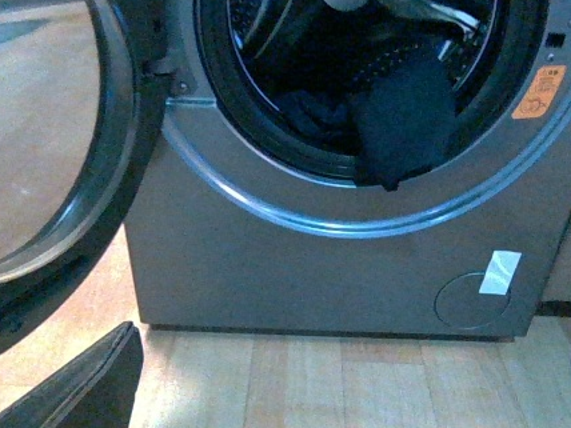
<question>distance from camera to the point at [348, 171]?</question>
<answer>0.707 meters.</answer>
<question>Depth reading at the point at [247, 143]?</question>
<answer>0.687 meters.</answer>
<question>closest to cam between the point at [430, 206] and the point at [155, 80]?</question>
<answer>The point at [155, 80].</answer>
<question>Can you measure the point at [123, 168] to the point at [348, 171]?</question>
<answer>0.286 meters.</answer>
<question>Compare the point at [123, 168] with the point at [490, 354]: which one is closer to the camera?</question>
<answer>The point at [123, 168].</answer>
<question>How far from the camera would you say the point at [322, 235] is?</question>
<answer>0.752 meters.</answer>
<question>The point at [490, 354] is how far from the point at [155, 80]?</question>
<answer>0.640 meters.</answer>
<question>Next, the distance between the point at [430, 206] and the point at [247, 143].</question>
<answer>0.260 meters.</answer>
